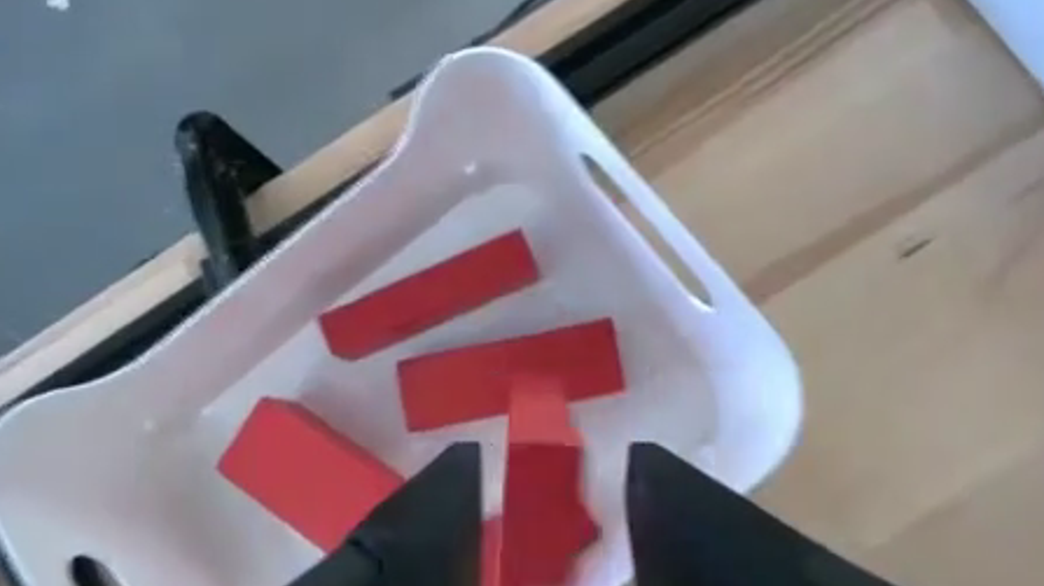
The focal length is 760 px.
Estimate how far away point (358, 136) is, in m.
0.290
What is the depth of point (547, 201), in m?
0.277
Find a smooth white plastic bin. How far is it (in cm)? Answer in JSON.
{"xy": [103, 491], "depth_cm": 24.4}
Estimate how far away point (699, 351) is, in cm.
26.0
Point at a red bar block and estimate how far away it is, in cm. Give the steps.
Pixel: (493, 269)
Endpoints: (328, 341), (530, 254)
Size in pixels = √((530 - 328)² + (341 - 254)²) = 220 px
Physical size ≈ 8.0 cm
Distance from the camera = focal length · physical size / size in pixels = 760 · 8.0 / 220 = 27.6 cm
